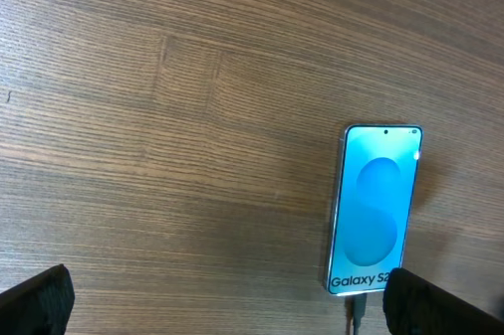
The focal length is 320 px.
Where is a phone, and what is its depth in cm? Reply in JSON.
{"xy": [382, 147], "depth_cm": 25.1}
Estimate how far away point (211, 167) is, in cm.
23.2
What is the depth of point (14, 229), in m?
0.211
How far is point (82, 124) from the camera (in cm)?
20.7
